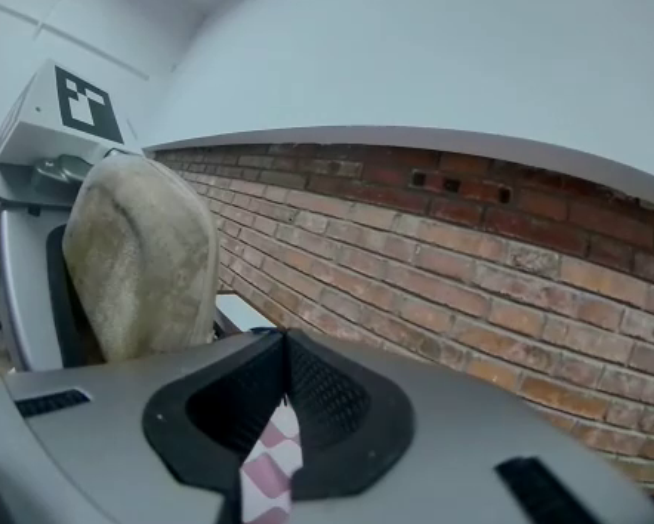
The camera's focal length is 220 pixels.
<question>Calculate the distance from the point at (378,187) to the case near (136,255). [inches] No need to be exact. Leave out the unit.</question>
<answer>22</answer>
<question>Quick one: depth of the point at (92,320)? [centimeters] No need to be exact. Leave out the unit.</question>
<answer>6</answer>
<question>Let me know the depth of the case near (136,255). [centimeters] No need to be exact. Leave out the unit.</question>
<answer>6</answer>
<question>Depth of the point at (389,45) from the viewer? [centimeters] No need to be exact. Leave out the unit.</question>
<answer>39</answer>
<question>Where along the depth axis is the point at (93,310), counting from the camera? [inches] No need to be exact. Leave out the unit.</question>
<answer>2</answer>
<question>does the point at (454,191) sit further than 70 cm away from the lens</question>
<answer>no</answer>
